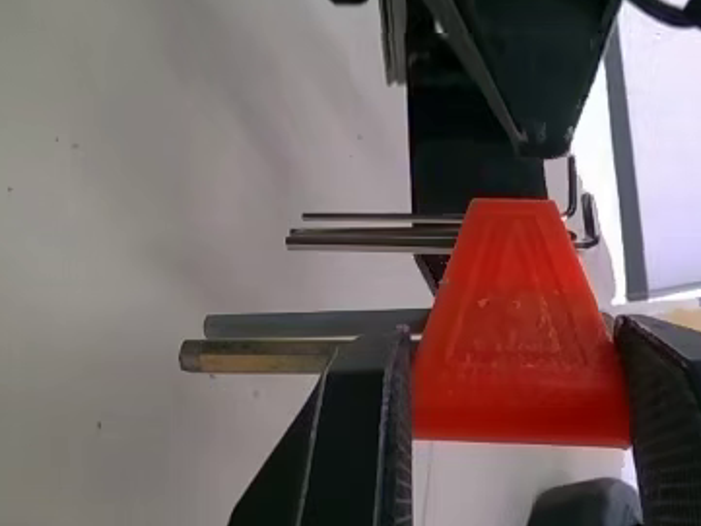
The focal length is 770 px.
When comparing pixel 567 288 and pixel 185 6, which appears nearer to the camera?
pixel 567 288

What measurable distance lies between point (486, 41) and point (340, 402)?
5.2 centimetres

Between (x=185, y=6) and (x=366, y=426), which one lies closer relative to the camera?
(x=366, y=426)

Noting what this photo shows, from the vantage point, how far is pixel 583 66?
0.104 m

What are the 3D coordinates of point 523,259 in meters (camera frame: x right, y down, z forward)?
(0.025, -0.001, 0.109)

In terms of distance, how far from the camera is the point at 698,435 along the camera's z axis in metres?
0.067

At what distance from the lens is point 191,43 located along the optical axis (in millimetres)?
252

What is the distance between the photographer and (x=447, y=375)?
0.095 metres

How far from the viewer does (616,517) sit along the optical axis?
1.358 ft

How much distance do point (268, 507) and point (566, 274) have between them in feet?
0.192

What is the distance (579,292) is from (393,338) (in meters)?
0.031

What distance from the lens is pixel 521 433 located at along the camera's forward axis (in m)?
0.093

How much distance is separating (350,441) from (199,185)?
0.585ft

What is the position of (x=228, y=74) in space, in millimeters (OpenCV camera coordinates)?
(-41, -63, 265)

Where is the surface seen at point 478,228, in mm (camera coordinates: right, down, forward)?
(19, -5, 113)

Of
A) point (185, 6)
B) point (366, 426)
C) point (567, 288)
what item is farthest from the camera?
point (185, 6)

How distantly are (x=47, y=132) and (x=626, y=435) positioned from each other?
0.153 m

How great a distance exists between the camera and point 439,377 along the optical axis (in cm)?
9.5

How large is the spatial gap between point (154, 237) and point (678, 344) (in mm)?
161

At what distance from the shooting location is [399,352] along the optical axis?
3.40 inches

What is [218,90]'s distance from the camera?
0.258 m

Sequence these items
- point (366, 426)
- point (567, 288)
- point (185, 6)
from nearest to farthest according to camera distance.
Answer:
point (366, 426) → point (567, 288) → point (185, 6)
